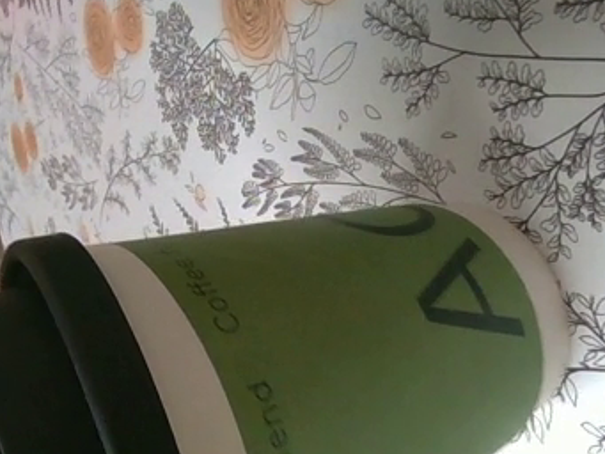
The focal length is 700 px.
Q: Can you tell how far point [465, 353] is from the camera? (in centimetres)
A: 13.9 centimetres
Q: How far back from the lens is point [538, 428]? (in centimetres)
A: 17.6 centimetres
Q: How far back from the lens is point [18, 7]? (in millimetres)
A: 462 millimetres
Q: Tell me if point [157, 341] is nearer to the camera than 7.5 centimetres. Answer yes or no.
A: no
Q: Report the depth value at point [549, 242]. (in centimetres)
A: 16.3 centimetres
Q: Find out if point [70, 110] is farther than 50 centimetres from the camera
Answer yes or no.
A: no
